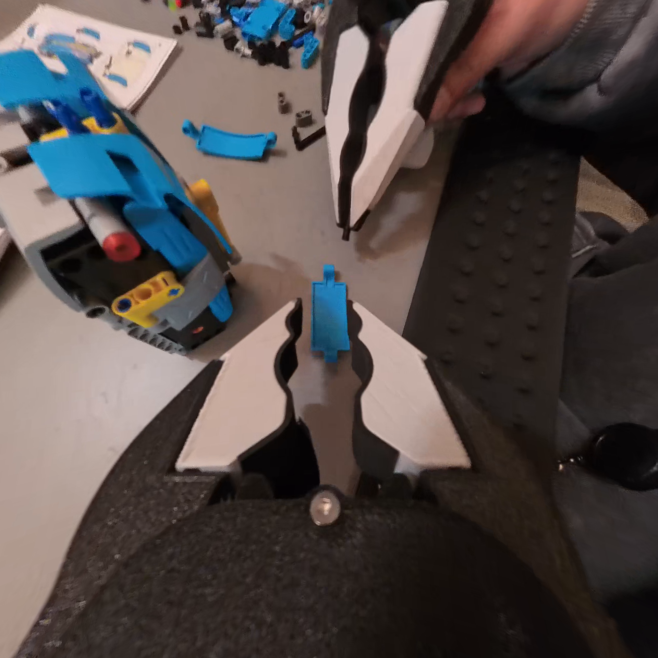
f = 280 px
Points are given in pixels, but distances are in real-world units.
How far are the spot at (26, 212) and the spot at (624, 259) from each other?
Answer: Around 329 mm.
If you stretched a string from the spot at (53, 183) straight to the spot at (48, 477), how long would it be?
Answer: The distance is about 164 mm.
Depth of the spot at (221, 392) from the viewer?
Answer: The spot at (221, 392) sits about 81 mm away.
